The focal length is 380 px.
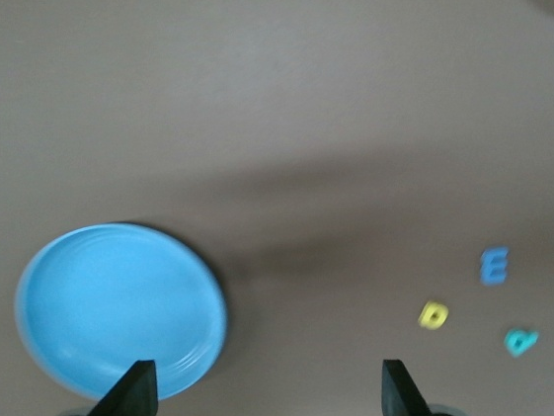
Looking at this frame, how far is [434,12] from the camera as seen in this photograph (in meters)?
0.342

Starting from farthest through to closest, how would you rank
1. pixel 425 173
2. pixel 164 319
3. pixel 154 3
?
pixel 164 319 > pixel 425 173 > pixel 154 3

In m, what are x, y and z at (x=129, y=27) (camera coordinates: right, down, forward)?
(-0.128, -0.158, 0.346)

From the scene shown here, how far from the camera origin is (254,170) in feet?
1.227

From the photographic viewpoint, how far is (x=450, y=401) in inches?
17.13

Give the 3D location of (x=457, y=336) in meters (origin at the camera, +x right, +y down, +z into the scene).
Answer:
(0.204, 0.145, 0.416)

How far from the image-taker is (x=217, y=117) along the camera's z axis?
1.190ft

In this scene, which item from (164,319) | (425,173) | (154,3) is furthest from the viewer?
(164,319)

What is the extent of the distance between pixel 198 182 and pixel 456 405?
39.5 cm

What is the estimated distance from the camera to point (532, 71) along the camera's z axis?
35.3cm

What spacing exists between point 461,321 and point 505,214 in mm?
127

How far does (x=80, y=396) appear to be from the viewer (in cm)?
43.0

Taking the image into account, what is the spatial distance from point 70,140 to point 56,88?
0.047 m

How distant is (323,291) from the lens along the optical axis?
1.321 ft

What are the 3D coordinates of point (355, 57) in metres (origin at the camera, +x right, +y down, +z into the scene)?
(0.071, -0.137, 0.351)

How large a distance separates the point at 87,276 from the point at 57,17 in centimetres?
23.8

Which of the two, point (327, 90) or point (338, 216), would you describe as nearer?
point (327, 90)

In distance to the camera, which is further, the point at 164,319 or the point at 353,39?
the point at 164,319

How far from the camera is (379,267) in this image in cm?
39.7

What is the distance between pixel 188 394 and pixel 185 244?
180 millimetres

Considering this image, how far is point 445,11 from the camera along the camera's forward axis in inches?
13.46

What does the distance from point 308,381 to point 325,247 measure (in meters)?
0.163
